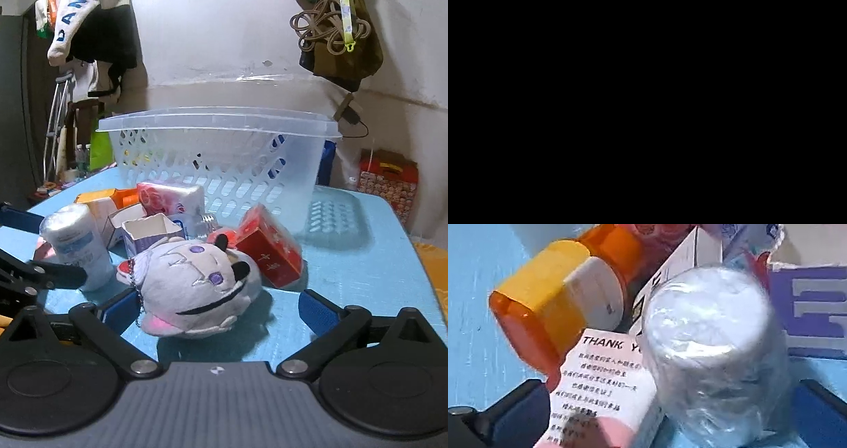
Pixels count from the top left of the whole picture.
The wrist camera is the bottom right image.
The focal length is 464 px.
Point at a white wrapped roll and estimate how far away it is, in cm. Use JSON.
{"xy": [714, 356], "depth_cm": 12.8}
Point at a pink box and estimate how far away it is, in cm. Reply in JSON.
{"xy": [601, 419], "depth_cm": 16.3}
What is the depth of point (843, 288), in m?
0.17
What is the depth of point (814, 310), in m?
0.18
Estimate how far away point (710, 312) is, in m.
0.14
